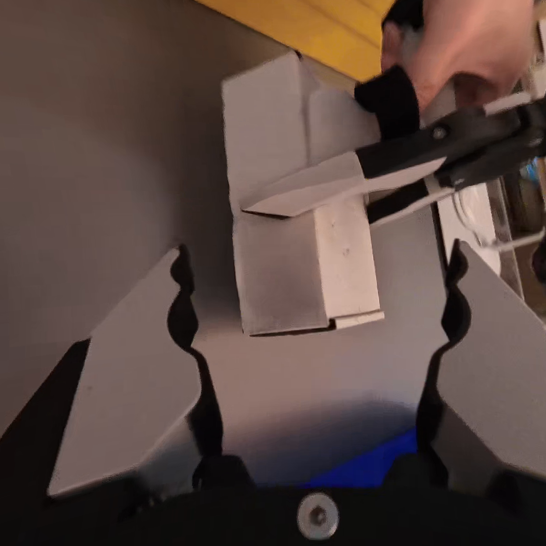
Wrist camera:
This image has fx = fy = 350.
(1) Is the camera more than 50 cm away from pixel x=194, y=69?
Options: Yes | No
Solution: No
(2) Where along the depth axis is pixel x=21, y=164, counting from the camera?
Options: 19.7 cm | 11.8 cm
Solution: 19.7 cm
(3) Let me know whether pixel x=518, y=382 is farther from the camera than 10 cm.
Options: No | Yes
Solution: No
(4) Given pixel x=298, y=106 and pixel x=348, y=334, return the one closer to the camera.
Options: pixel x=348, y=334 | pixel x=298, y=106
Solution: pixel x=298, y=106
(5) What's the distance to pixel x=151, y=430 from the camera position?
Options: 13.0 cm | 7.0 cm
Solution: 7.0 cm
